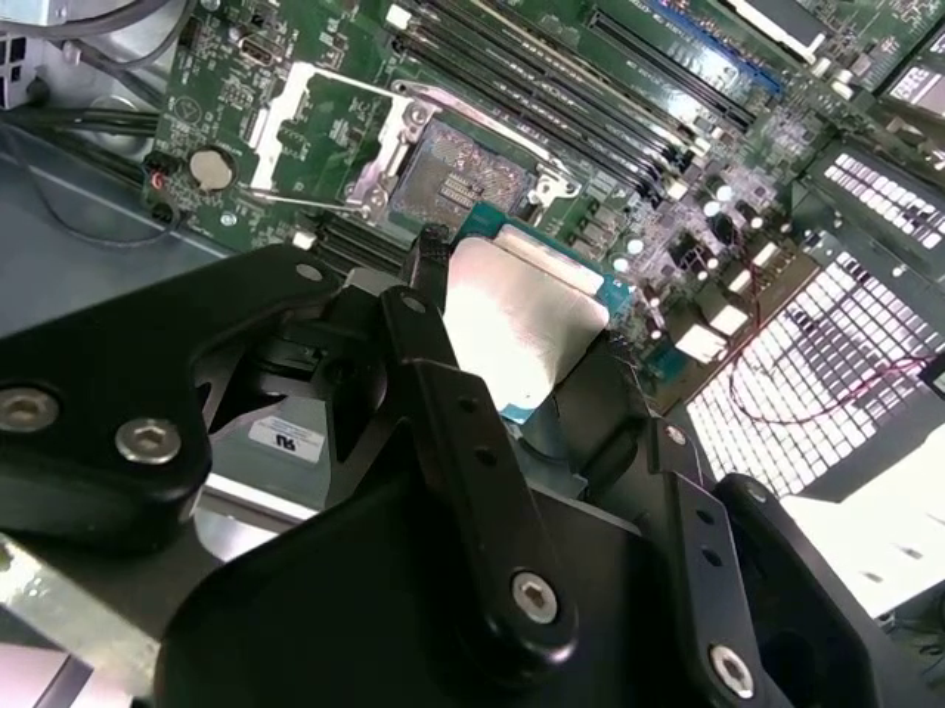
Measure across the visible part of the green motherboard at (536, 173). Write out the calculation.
Physical size ≈ 31.4 cm
Endpoints: (157, 173), (803, 173)
Size in the image = 803 - 157 = 646 px
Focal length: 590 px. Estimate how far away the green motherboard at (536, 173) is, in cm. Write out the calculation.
Depth = focal length × physical size / size in the image = 590 × 31.4 / 646 = 28.7 cm
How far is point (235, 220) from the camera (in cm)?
30.7
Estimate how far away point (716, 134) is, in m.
0.274
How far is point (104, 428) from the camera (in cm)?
6.0
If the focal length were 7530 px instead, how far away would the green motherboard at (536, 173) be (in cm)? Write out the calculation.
Depth = focal length × physical size / size in the image = 7530 × 31.4 / 646 = 366.0 cm
